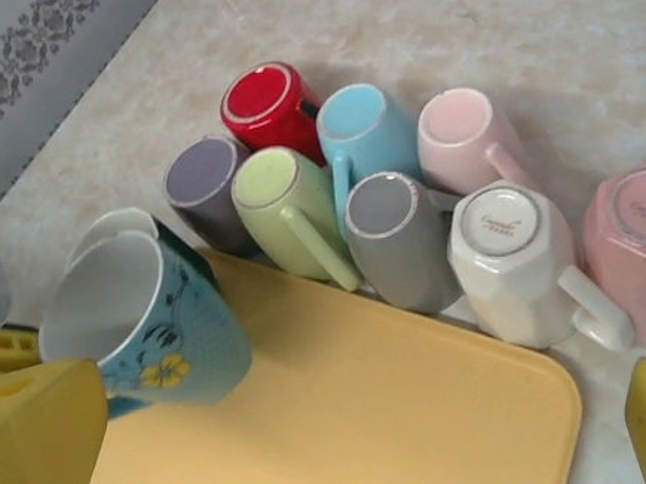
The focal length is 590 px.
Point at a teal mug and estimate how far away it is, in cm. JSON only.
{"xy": [170, 346], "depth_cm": 30.2}
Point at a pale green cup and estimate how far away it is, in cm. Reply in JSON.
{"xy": [281, 193], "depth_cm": 42.5}
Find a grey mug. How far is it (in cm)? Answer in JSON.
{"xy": [397, 218], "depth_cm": 37.7}
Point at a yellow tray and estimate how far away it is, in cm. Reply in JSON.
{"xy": [370, 409], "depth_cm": 41.2}
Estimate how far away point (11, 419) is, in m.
0.070
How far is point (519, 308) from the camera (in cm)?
34.8
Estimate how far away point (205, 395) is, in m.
0.348
